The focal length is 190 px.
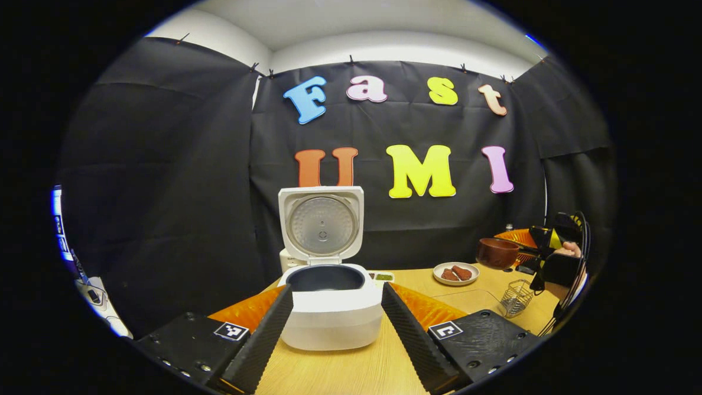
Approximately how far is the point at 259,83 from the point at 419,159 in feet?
3.611

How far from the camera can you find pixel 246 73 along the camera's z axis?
2.513 ft

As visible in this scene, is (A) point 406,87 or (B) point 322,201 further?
(A) point 406,87

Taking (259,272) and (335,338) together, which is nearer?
(335,338)

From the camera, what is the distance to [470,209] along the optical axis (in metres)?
0.777

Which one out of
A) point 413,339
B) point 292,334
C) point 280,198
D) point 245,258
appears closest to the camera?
point 413,339

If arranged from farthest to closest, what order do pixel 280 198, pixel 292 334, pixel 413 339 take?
pixel 280 198
pixel 292 334
pixel 413 339

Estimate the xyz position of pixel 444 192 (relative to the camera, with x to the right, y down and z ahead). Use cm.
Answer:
(43.8, -3.0, 81.2)

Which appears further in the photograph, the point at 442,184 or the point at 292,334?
the point at 442,184

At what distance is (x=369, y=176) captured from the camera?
33.78 inches

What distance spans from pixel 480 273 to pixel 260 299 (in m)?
0.785

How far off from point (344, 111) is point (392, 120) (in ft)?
0.819

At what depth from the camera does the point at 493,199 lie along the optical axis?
74.7cm

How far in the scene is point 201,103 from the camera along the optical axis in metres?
0.553

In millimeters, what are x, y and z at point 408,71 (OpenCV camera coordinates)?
(356, -864, 854)

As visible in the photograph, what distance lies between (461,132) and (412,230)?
24.63 inches

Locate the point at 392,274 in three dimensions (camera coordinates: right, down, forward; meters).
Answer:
(0.166, 0.340, 0.670)

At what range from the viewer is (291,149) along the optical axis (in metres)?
0.901

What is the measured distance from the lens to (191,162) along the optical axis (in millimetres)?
555

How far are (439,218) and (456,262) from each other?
24.8 cm

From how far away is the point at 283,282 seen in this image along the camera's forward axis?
0.381 m

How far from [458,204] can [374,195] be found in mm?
410

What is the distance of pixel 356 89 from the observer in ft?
2.874
